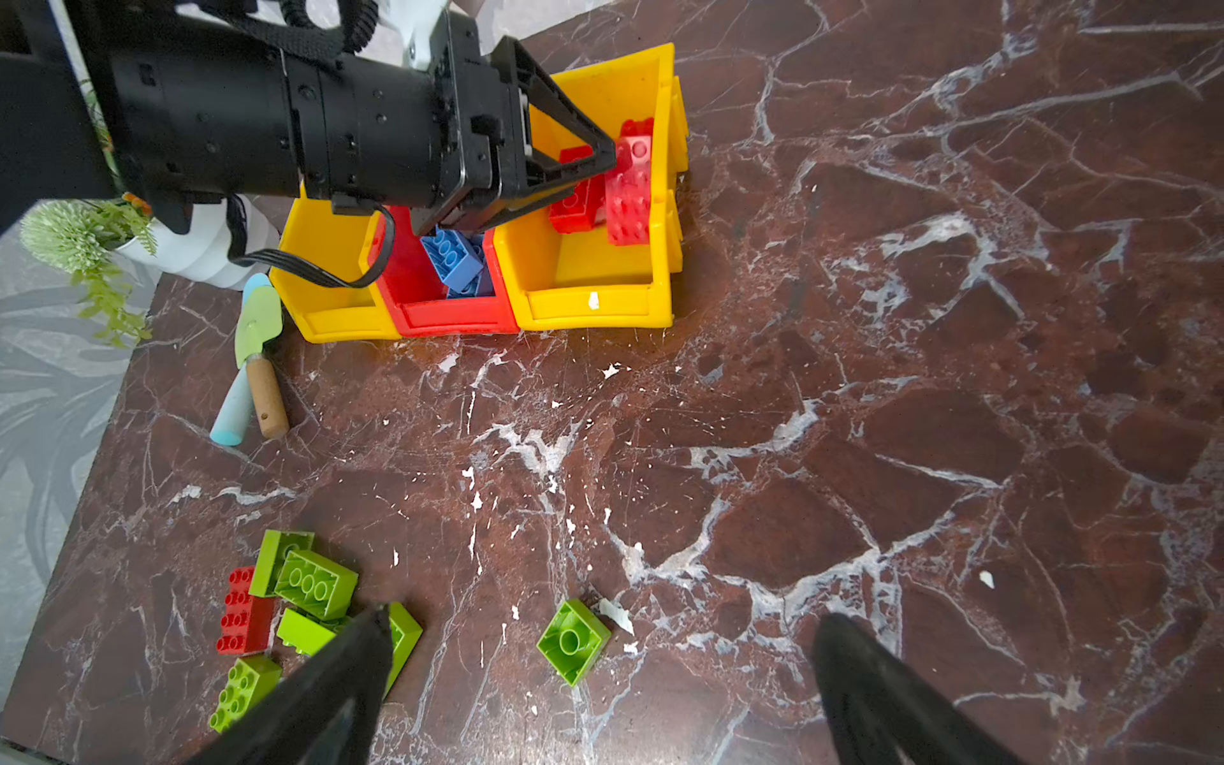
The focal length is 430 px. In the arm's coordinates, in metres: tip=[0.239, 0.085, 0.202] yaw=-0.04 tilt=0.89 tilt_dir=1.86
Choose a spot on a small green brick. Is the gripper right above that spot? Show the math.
Small green brick: at (571, 644)
Going straight down, the gripper lands at: (707, 583)
Offset right in the picture ≈ -0.083 m
Offset up in the picture ≈ -0.032 m
Picture right, in the arm's axes = (cos(yaw), sin(yaw)) = (cos(-0.04), sin(-0.04)) = (0.999, -0.040)
Picture up, in the arm's axes = (-sin(yaw), cos(yaw)) = (0.040, 0.999)
Move = offset right * picture right + offset up * picture up = -0.083 * (0.999, -0.040) + (-0.032) * (0.040, 0.999) = (-0.084, -0.029) m
Target = tip + move = (0.239, 0.085) + (-0.084, -0.029) = (0.155, 0.056) m
Distance to move = sqrt((-0.084)^2 + (-0.029)^2) = 0.089 m
Lined up (within 0.02 m)? 0.089 >= 0.02, so no
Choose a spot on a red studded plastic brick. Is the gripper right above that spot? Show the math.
Red studded plastic brick: at (248, 612)
Going straight down, the gripper lands at: (707, 583)
Offset right in the picture ≈ -0.378 m
Offset up in the picture ≈ -0.024 m
Picture right, in the arm's axes = (cos(yaw), sin(yaw)) = (cos(-0.04), sin(-0.04)) = (0.999, -0.040)
Picture up, in the arm's axes = (-sin(yaw), cos(yaw)) = (0.040, 0.999)
Move = offset right * picture right + offset up * picture up = -0.378 * (0.999, -0.040) + (-0.024) * (0.040, 0.999) = (-0.379, -0.009) m
Target = tip + move = (0.239, 0.085) + (-0.379, -0.009) = (-0.140, 0.076) m
Distance to move = sqrt((-0.379)^2 + (-0.009)^2) = 0.379 m
Lined up (within 0.02 m)? 0.379 >= 0.02, so no
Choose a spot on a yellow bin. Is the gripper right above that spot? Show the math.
Yellow bin: at (597, 298)
Going straight down, the gripper lands at: (707, 583)
Offset right in the picture ≈ -0.054 m
Offset up in the picture ≈ 0.175 m
Picture right, in the arm's axes = (cos(yaw), sin(yaw)) = (cos(-0.04), sin(-0.04)) = (0.999, -0.040)
Picture up, in the arm's axes = (-sin(yaw), cos(yaw)) = (0.040, 0.999)
Move = offset right * picture right + offset up * picture up = -0.054 * (0.999, -0.040) + 0.175 * (0.040, 0.999) = (-0.047, 0.177) m
Target = tip + move = (0.239, 0.085) + (-0.047, 0.177) = (0.192, 0.262) m
Distance to move = sqrt((-0.047)^2 + 0.177^2) = 0.183 m
Lined up (within 0.02 m)? 0.183 >= 0.02, so no
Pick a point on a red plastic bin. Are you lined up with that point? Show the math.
Red plastic bin: at (422, 312)
Going straight down, the gripper lands at: (707, 583)
Offset right in the picture ≈ -0.208 m
Offset up in the picture ≈ 0.195 m
Picture right, in the arm's axes = (cos(yaw), sin(yaw)) = (cos(-0.04), sin(-0.04)) = (0.999, -0.040)
Picture up, in the arm's axes = (-sin(yaw), cos(yaw)) = (0.040, 0.999)
Move = offset right * picture right + offset up * picture up = -0.208 * (0.999, -0.040) + 0.195 * (0.040, 0.999) = (-0.200, 0.203) m
Target = tip + move = (0.239, 0.085) + (-0.200, 0.203) = (0.039, 0.288) m
Distance to move = sqrt((-0.200)^2 + 0.203^2) = 0.285 m
Lined up (within 0.02 m)? 0.285 >= 0.02, so no
